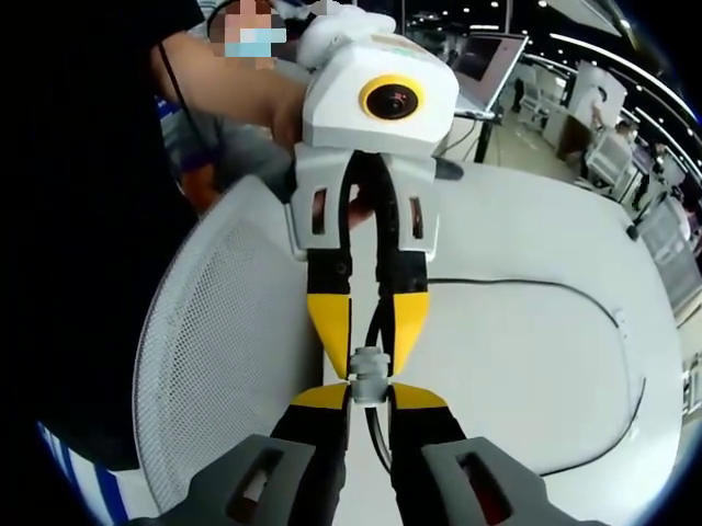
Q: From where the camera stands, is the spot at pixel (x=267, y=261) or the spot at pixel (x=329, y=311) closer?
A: It looks like the spot at pixel (x=329, y=311) is nearer.
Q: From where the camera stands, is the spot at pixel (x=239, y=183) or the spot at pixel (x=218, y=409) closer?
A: It looks like the spot at pixel (x=218, y=409) is nearer.
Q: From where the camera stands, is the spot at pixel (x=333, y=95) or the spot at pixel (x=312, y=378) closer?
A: It looks like the spot at pixel (x=333, y=95) is nearer.
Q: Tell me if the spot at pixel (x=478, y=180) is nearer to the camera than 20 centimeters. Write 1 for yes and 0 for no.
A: 0
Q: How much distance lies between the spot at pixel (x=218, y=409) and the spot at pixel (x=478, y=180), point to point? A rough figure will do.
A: It's about 61 centimeters.
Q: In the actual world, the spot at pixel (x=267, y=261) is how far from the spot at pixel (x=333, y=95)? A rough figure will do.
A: It comes to 22 centimeters.
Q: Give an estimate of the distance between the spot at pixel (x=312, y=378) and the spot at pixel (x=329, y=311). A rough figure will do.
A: About 20 centimeters apart.
